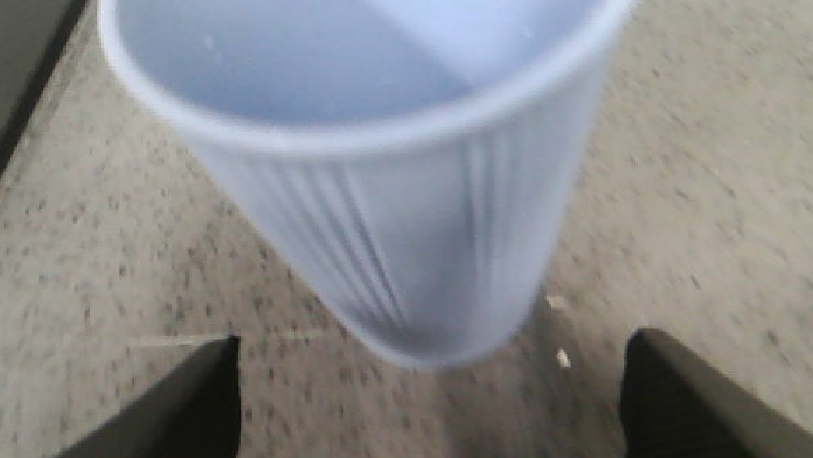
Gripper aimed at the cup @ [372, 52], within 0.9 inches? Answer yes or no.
no
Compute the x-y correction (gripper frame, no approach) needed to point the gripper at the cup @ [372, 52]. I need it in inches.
0.6 inches to the left, 1.7 inches up
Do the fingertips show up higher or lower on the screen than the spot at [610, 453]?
higher
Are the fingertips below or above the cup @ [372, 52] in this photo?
below
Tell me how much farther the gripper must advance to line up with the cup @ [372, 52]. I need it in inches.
3.1 inches
